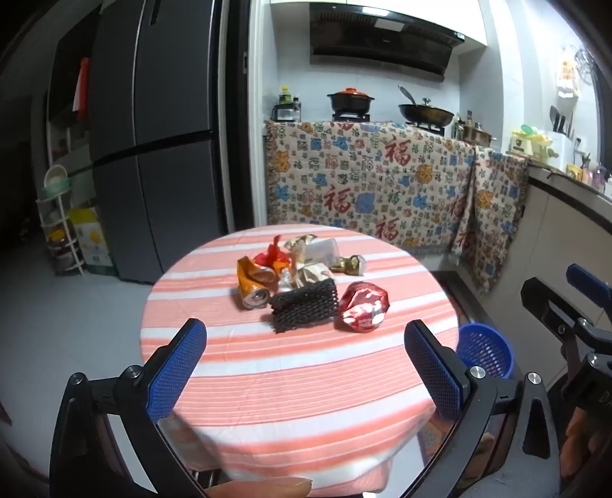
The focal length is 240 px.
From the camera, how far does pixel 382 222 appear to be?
39.93 inches

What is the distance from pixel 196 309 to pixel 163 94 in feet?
2.799

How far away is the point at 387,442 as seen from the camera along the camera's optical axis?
214 millimetres

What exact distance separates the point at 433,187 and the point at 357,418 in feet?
3.240

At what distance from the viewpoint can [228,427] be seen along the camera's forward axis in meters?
0.227

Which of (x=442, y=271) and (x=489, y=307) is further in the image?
(x=442, y=271)

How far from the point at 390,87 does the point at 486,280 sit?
1.224 metres

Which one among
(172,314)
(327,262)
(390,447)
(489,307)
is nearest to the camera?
(390,447)

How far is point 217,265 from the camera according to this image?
552mm

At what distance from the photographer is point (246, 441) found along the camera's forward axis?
0.213 metres

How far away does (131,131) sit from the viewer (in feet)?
2.402

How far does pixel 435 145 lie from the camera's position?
82.2cm

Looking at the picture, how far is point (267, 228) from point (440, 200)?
2.624 feet

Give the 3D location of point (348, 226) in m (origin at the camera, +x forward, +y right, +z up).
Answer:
(1.027, 0.195, 0.120)

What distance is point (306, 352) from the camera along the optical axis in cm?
34.5

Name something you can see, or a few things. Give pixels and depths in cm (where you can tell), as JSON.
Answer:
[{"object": "black foam net sleeve", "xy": [304, 305]}, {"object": "red wrapper", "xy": [274, 255], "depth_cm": 46.5}, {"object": "orange-and-white striped cloth", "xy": [298, 383], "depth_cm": 29.5}, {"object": "blue mesh bin", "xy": [486, 351]}, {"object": "crushed orange can", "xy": [253, 284], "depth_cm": 41.2}, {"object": "patterned cloth", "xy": [375, 184], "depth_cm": 92.5}]

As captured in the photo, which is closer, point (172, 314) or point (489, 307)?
point (172, 314)

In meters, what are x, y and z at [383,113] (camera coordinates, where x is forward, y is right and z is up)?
(1.220, 0.492, 0.867)
